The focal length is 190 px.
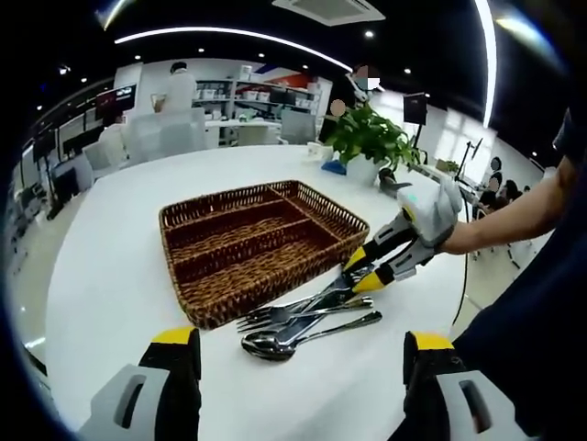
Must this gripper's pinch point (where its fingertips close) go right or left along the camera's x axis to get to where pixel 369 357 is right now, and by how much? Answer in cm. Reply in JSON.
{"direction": "right", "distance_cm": 8.6}

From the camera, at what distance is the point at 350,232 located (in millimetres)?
414

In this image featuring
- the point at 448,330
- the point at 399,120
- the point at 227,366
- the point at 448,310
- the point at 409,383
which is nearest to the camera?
the point at 409,383

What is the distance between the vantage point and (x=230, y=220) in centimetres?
34.1

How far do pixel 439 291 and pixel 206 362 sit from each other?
1.401 feet

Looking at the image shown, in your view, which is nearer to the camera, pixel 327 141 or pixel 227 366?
pixel 227 366

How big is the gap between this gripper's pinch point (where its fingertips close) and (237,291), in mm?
102

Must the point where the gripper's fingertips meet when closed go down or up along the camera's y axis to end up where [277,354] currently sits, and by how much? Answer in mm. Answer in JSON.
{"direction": "down", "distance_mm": 71}

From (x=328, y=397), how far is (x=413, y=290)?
0.25 m

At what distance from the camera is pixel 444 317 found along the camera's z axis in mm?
270

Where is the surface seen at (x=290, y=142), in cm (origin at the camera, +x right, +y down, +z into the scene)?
(-16.3, -111.3, 208.6)

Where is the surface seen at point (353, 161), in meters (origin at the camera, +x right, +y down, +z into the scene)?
(0.206, -0.318, 0.747)

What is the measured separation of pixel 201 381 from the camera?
0.464 feet

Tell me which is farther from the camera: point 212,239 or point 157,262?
point 212,239

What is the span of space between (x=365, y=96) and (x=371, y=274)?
161.4 centimetres

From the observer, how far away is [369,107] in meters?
0.68

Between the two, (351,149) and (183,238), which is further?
(351,149)

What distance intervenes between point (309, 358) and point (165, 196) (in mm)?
529

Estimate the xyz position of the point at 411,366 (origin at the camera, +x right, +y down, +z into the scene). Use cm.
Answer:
(5.5, 6.5, 7.1)

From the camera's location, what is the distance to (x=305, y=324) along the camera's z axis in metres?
0.23

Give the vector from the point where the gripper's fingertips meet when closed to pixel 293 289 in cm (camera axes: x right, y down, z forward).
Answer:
(-1.4, 2.7, 15.4)

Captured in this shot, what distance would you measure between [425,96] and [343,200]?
1709 mm

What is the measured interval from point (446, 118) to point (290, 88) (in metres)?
4.14

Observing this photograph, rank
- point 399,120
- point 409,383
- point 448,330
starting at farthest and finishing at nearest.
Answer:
point 399,120 > point 448,330 > point 409,383

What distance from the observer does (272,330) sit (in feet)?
0.70

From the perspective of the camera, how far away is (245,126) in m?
2.72

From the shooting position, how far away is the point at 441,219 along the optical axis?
18.2 cm
